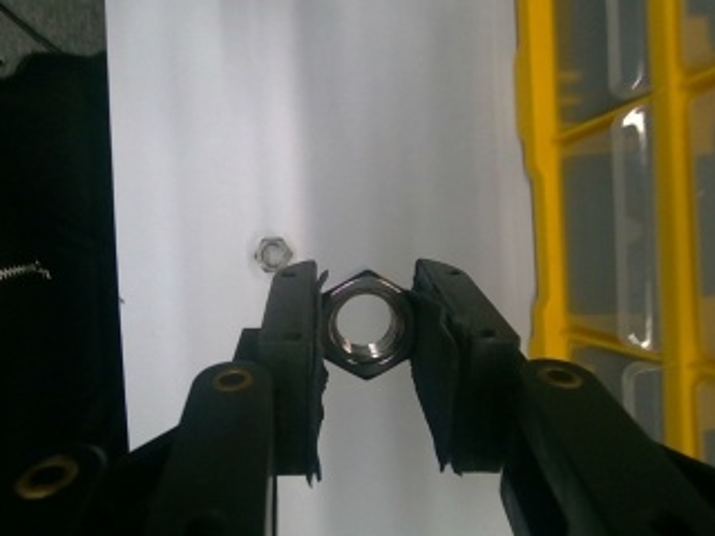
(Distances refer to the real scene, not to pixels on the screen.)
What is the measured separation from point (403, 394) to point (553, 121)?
0.20 m

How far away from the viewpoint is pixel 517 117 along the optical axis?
1.092 ft

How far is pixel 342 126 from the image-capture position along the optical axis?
31.6cm

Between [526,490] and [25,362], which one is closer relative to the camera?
[526,490]

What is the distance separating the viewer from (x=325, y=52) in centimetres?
31.3

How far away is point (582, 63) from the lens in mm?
286

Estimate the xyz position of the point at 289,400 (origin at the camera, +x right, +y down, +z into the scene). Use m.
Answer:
(-0.011, 0.021, 0.077)

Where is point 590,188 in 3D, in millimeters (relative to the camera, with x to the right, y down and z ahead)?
(133, -46, 287)

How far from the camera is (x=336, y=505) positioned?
0.32 metres

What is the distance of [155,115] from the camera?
29.5 cm

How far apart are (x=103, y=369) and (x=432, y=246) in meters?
0.25

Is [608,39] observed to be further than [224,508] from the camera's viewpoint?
Yes

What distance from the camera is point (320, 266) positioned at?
315mm

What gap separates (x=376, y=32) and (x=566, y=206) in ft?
0.54

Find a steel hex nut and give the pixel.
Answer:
(360,324)

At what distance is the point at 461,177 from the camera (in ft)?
1.08

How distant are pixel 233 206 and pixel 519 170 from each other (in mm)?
192

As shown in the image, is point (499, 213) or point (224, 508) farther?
point (499, 213)
